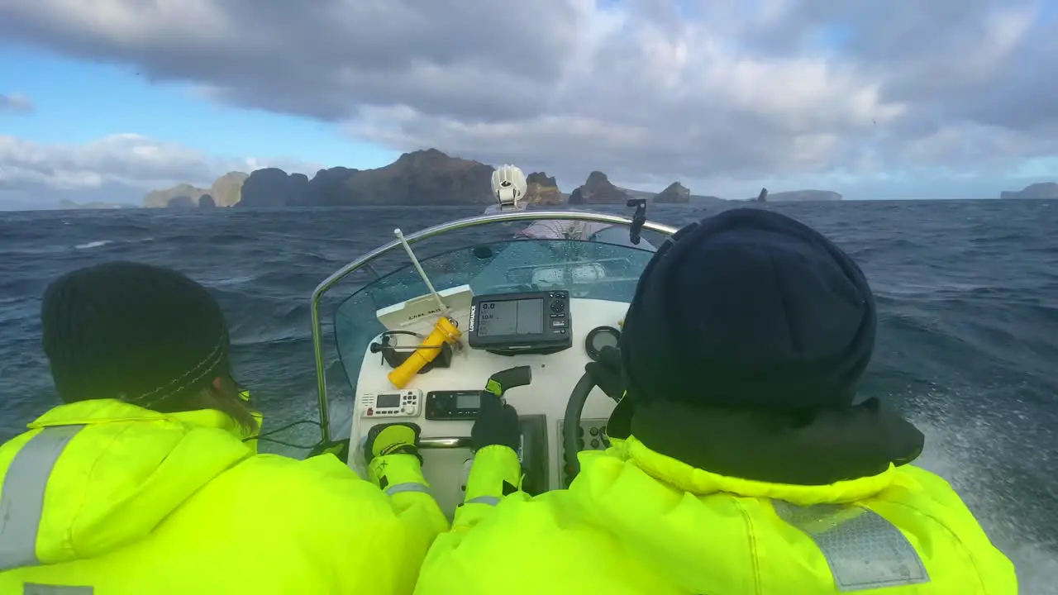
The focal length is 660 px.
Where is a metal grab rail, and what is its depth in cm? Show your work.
Location: (426, 236)
Edges: (312, 331), (671, 226)
Size in the image = √((671 − 312)² + (331 − 226)²) = 374 px
Real size ≈ 91.8 cm
Distance from the camera = focal length × real size / size in the image = 660 × 91.8 / 374 = 162.0 cm
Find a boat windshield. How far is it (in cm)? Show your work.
Location: (493, 277)
Edges: (335, 315), (652, 248)
Size in the image = √((652 − 335)² + (315 − 248)²) = 324 px
Real size ≈ 88.2 cm
Distance from the camera = focal length × real size / size in the image = 660 × 88.2 / 324 = 179.7 cm
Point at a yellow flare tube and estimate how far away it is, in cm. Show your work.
Location: (426, 351)
Edges: (393, 383), (454, 324)
Size in the image = √((454 − 393)² + (383 − 324)²) = 85 px
Real size ≈ 20.0 cm
Distance from the camera = focal length × real size / size in the image = 660 × 20.0 / 85 = 155.3 cm
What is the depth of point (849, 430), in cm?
66.3
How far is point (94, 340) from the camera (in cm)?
86.4
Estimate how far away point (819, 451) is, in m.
0.653
